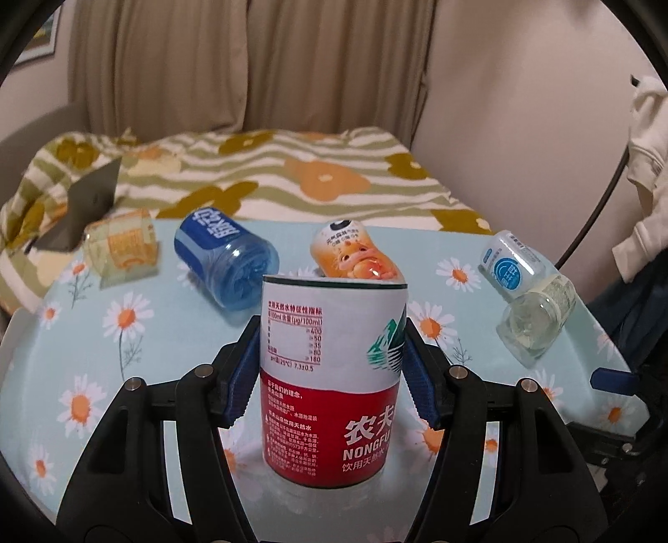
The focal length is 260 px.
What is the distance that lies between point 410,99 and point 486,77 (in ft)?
1.82

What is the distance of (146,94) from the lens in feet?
3.22

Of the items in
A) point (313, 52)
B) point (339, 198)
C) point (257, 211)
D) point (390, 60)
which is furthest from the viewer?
point (390, 60)

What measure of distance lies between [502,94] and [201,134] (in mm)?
1390

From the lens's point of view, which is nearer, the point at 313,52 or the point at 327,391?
the point at 327,391

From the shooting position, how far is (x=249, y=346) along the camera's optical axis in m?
0.09

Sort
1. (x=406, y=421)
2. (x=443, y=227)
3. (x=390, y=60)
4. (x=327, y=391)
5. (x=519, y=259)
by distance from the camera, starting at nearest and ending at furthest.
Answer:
(x=327, y=391) < (x=406, y=421) < (x=519, y=259) < (x=443, y=227) < (x=390, y=60)

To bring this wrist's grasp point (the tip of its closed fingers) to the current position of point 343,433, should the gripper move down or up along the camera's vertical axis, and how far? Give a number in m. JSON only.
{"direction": "down", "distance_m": 0.029}

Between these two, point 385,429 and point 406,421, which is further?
point 406,421

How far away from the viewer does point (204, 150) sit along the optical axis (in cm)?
96.5

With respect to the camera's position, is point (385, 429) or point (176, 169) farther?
point (176, 169)

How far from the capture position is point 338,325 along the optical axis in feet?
0.26

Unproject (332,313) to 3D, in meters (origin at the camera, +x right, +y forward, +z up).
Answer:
(0.000, 0.078, -0.018)

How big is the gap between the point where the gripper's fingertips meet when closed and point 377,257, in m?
0.08

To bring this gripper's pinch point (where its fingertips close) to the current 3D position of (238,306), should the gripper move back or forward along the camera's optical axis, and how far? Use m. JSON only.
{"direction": "forward", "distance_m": 0.069}

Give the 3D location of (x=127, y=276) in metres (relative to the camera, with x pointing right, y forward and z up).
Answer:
(-0.220, 0.212, -0.023)

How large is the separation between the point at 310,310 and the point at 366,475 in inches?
3.17

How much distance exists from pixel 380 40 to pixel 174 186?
131.9cm

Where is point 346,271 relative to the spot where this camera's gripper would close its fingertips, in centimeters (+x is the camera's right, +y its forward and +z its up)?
(1.1, 6.2, 2.3)

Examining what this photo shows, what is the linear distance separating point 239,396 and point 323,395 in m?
0.03

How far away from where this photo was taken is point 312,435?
2.98 inches

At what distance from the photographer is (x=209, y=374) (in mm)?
71

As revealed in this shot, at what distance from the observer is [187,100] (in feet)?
3.44

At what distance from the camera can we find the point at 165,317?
0.19 meters

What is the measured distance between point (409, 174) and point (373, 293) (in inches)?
37.52

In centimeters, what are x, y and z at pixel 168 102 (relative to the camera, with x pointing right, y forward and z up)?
(-91.9, 103.8, 86.2)

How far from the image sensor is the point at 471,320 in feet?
0.76
